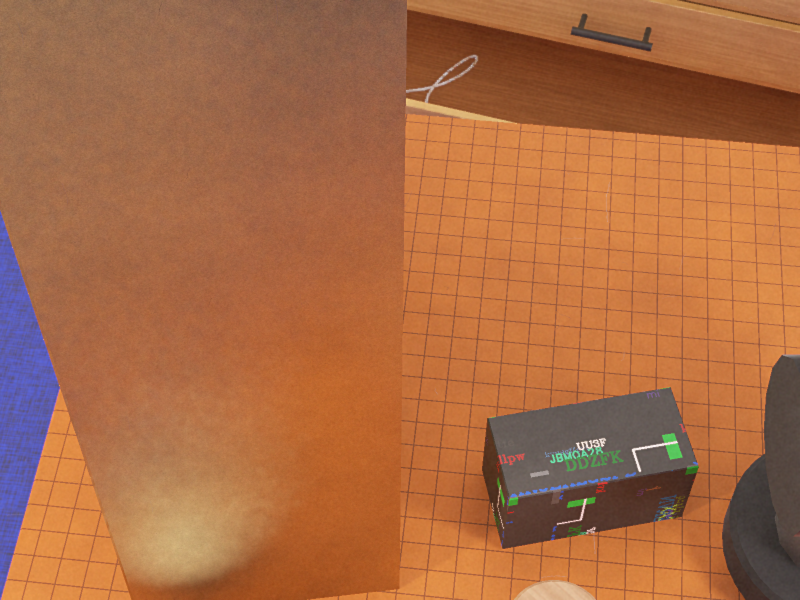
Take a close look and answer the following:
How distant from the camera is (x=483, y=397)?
43.70 inches

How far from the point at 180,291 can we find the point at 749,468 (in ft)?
1.599

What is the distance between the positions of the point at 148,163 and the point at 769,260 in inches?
26.46

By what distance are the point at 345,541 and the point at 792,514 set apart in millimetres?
274

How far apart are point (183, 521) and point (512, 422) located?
0.237 metres

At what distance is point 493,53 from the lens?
2092mm

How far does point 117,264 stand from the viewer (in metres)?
0.693

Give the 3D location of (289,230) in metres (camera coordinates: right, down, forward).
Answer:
(-0.050, -0.032, 0.689)

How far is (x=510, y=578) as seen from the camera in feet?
3.372

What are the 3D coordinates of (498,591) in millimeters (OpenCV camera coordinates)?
(66, 196, 1022)

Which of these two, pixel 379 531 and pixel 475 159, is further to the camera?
pixel 475 159

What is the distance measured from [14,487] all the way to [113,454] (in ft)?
3.985

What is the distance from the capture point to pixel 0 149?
62.1 centimetres

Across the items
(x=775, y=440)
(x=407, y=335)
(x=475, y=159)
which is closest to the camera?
(x=775, y=440)

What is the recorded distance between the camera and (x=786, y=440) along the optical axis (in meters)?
0.918

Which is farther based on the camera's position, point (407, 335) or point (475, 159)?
point (475, 159)

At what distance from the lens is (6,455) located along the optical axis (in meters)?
2.011

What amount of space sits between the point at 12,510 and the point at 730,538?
1199 mm

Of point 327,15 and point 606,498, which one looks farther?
point 606,498

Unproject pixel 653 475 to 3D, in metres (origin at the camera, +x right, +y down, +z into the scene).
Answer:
(0.166, 0.115, 0.992)

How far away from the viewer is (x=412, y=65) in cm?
207.9

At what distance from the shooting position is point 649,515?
104.2cm

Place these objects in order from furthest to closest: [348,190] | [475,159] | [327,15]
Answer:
[475,159], [348,190], [327,15]
